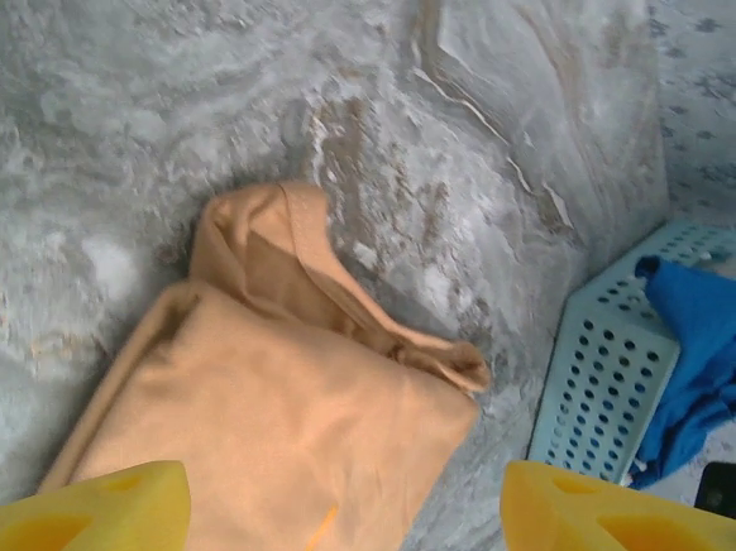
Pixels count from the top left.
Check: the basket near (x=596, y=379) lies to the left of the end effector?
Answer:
No
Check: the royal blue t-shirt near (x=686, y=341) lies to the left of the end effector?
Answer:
No
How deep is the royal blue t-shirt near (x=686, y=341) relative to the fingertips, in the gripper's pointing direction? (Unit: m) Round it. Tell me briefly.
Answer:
Something like 0.20 m.
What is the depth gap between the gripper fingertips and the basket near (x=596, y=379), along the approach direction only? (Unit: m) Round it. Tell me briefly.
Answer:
The basket near (x=596, y=379) is 0.25 m ahead.
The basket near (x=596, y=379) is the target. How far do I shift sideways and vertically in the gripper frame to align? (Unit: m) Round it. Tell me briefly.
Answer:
It's 0.20 m right and 0.15 m down.
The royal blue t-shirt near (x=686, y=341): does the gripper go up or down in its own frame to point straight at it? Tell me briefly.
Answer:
You'd move down.
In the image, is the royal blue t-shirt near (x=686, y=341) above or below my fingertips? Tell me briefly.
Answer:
The royal blue t-shirt near (x=686, y=341) appears above the fingertips in the image.
